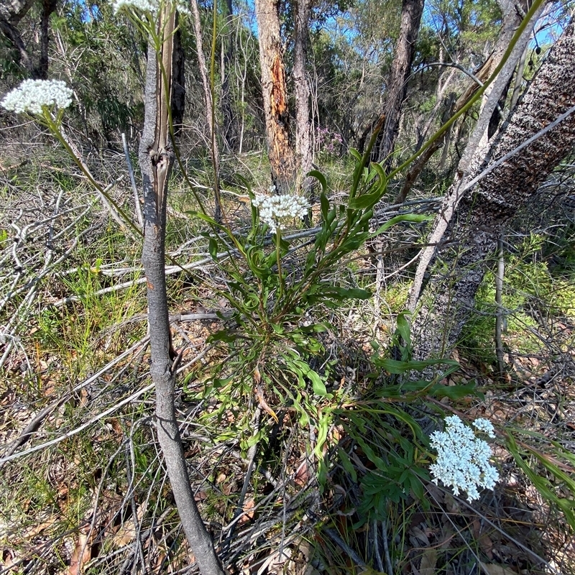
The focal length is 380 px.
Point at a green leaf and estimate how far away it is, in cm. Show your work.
Pixel: (399, 219)
Opposite edges: (369, 234), (433, 215)
Apparent span = √((433 - 369)² + (234 - 215)²) = 67 px
True span ≈ 9.9 cm
Depth = focal length · true span / apparent span = 380 · 9.9 / 67 = 56.1 cm
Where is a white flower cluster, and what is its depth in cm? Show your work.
Pixel: (463, 457)
Opposite edges: (452, 415), (474, 499)
Apparent span = √((474 - 452)² + (499 - 415)²) = 87 px
True span ≈ 11.1 cm
Depth = focal length · true span / apparent span = 380 · 11.1 / 87 = 48.5 cm
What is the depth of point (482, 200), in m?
0.705
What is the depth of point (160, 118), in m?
0.405
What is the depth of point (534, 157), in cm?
63.9
